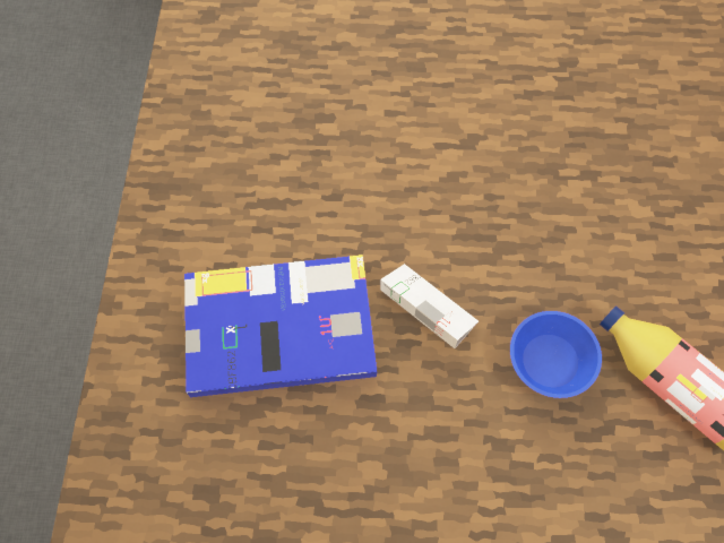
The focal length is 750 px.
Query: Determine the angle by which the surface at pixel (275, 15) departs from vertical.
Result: Approx. 90°
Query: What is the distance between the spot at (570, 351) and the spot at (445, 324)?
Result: Approx. 15.7 cm
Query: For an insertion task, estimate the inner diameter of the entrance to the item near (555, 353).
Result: Approx. 9.8 cm
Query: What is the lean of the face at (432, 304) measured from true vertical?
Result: Approx. 56°
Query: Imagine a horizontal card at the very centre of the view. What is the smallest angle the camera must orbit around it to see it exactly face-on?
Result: Approx. 24°
